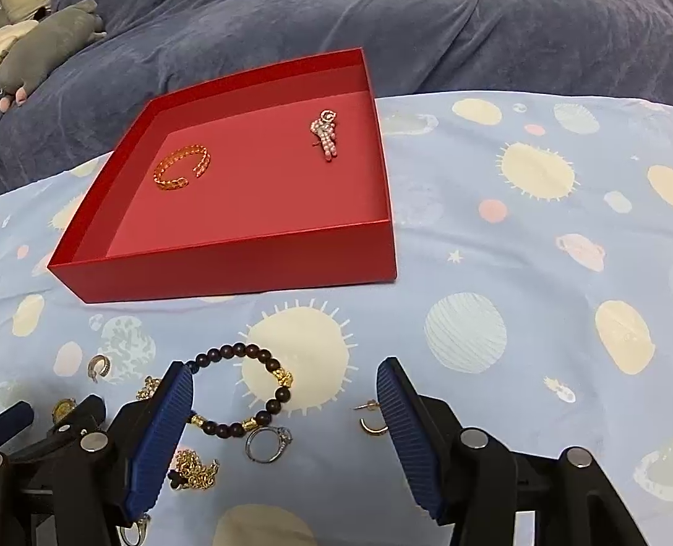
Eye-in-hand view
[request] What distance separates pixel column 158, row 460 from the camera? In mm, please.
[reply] 78 millimeters or so.
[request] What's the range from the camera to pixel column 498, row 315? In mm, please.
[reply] It's roughly 199 millimeters from the lens.
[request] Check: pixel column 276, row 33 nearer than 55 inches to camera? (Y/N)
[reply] Y
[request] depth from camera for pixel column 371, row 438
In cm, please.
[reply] About 17.3 centimeters.
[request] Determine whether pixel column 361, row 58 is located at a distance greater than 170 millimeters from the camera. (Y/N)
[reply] Y
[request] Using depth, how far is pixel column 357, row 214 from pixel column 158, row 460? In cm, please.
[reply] It comes to 20.7 centimeters.
